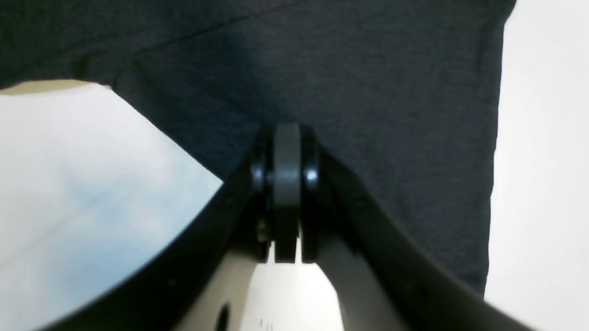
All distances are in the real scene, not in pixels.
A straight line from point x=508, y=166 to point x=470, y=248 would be 2.1 in long.
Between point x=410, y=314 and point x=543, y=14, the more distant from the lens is point x=543, y=14.
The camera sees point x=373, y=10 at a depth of 7.5 in.
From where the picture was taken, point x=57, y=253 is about 7.4 in away.
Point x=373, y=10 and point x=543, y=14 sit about 4.0 in from each other.
